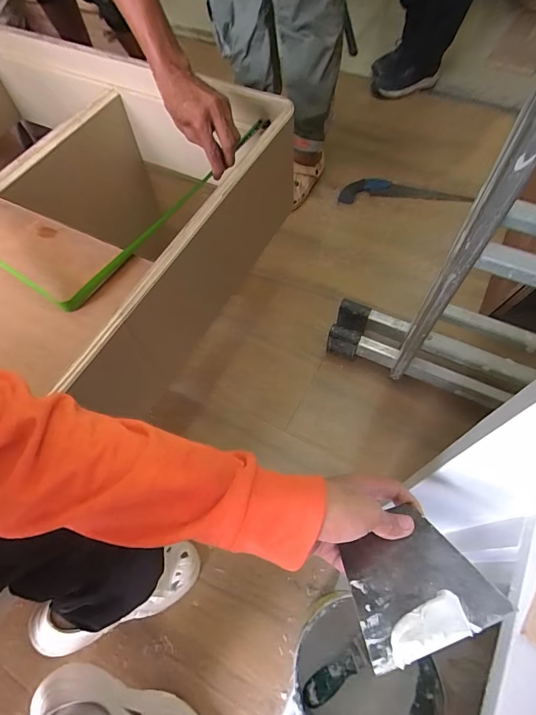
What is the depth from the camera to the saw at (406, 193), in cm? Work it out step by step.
Edges: (337, 199), (473, 198)
Actual size across the line of sight ≈ 39.0 cm
Apparent size = √((473 - 337)² + (199 - 198)²) = 136 px
Focal length ≈ 390 px
Distance from the camera = focal length × actual size / apparent size = 390 × 39.0 / 136 = 111.8 cm
